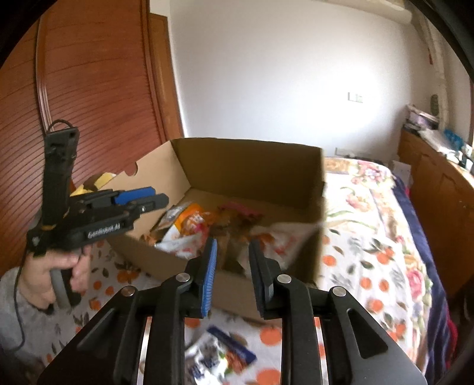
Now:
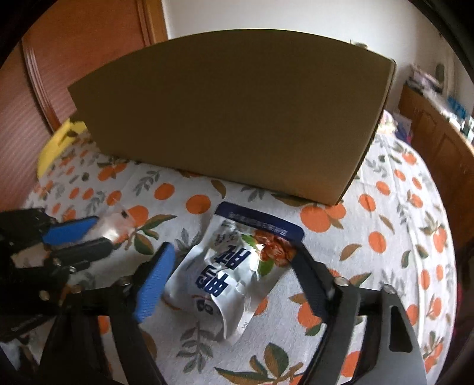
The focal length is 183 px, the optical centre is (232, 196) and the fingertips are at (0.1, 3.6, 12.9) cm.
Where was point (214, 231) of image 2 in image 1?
[203, 341]
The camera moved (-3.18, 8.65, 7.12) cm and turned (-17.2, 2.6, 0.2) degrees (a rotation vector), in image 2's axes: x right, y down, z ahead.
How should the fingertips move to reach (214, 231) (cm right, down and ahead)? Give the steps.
In image 1: (203, 341)
Lens distortion: too large to triangulate
Depth by eye: about 12.6 cm
Right of the camera = (x - centre x) * depth / focal length = (214 - 232) * 12.6 / 183 = -1.2 cm
Down from the camera = (y - centre y) * depth / focal length = (231 - 196) * 12.6 / 183 = 2.4 cm
From the fingertips = (right, down, depth) - fingertips = (-1.2, 2.4, 12.6) - (0.1, 3.6, 12.9) = (-1.3, -1.2, -0.3) cm
Between the fingers? maybe
